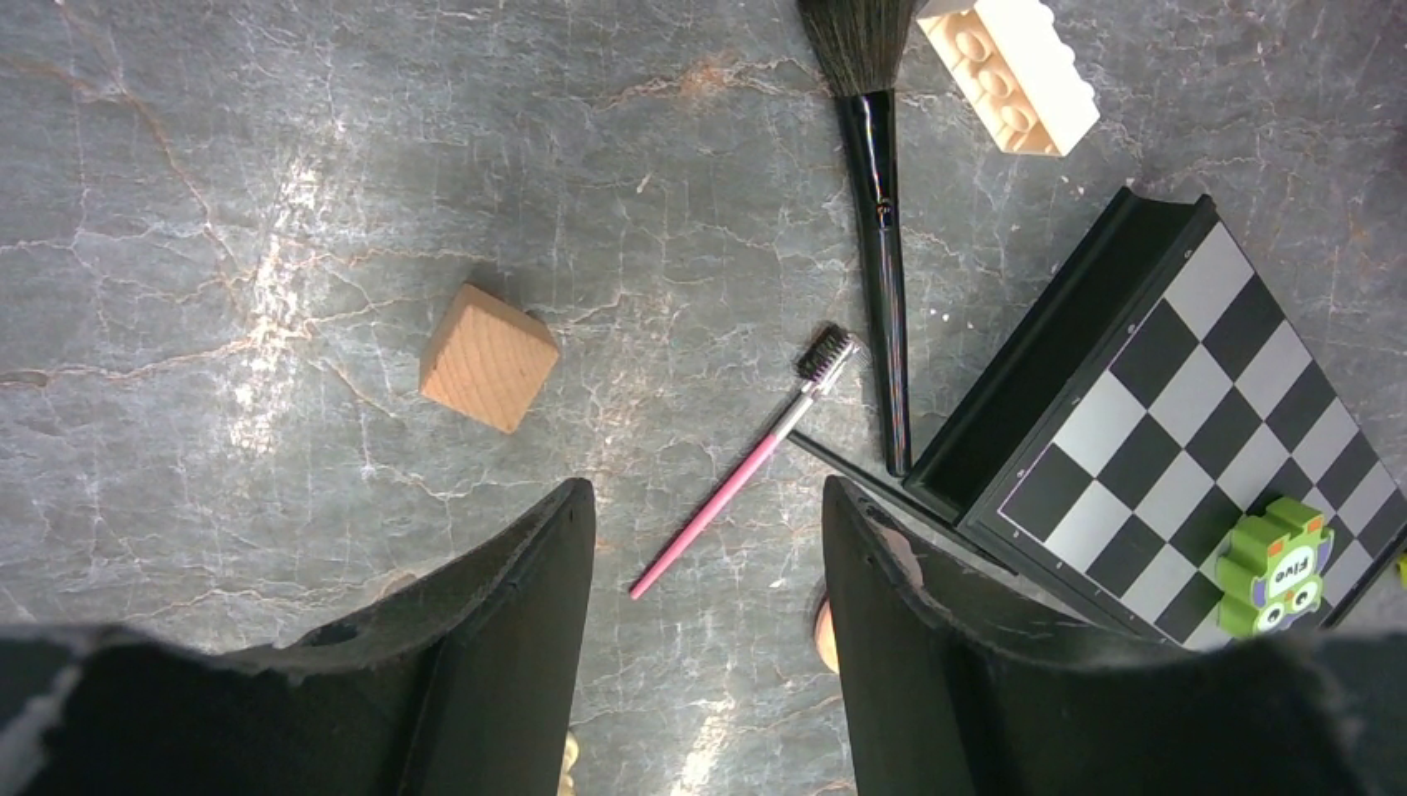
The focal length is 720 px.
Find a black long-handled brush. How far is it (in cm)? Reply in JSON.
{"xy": [856, 67], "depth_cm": 22.9}
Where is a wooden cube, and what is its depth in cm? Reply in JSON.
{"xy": [490, 352], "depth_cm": 20.3}
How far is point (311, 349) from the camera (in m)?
0.214
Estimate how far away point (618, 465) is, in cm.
26.3
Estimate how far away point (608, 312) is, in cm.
24.2
